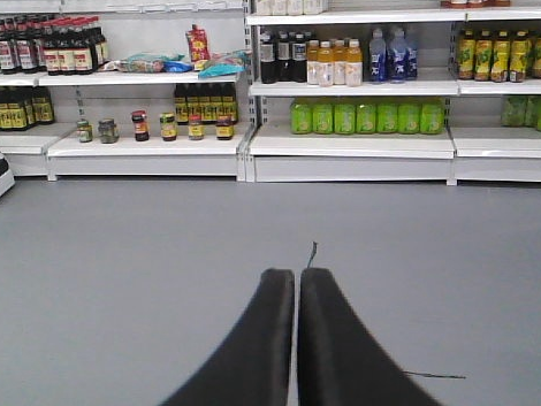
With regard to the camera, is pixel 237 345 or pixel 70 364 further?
pixel 70 364

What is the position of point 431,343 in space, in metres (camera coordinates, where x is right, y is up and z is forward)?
(0.429, -0.376, 1.541)

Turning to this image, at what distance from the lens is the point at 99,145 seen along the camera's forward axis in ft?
8.94

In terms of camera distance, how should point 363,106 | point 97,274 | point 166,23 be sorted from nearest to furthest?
point 97,274, point 363,106, point 166,23

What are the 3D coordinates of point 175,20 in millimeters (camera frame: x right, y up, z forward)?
(-464, 891, 2758)

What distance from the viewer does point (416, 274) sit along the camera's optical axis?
6.068ft

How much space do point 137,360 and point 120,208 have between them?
923mm

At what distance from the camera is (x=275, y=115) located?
288.2 centimetres

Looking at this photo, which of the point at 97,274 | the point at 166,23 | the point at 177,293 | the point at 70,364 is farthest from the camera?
the point at 166,23

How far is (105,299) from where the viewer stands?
1.71 metres

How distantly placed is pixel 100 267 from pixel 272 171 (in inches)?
37.09

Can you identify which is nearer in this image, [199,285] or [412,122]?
[199,285]

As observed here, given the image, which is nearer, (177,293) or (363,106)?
(177,293)

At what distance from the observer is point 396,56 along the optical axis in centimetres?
238.3

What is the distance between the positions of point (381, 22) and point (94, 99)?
151.2 centimetres

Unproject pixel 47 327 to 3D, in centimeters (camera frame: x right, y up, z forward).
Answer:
(-60.4, -33.6, 161.3)

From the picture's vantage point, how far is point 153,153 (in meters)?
2.61

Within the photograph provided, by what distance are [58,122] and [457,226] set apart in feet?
6.92

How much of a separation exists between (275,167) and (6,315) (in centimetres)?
125.8

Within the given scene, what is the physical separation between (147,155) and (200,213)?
0.46 meters

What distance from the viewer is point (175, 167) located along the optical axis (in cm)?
262.8

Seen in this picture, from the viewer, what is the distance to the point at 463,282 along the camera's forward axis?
5.884ft

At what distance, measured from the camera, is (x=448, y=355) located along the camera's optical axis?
1.50m
